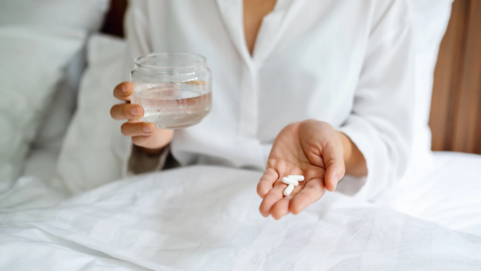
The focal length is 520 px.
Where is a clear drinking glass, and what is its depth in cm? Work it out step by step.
Location: (172, 89)
Endpoints: (131, 73), (211, 105)
Span in pixels = √((211 - 131)² + (105 - 73)²) = 86 px
Actual span ≈ 9.2 cm
Distance from the camera = focal length · actual span / span in pixels = 520 · 9.2 / 86 = 55.6 cm
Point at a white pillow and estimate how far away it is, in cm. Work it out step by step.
Location: (93, 121)
Endpoints: (80, 190), (109, 37)
Span in pixels = √((109 - 80)² + (190 - 37)²) = 156 px
Actual span ≈ 24.7 cm
Distance from the camera = focal length · actual span / span in pixels = 520 · 24.7 / 156 = 82.3 cm
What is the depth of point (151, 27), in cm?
73.5
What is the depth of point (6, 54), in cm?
78.6
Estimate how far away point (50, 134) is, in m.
0.89
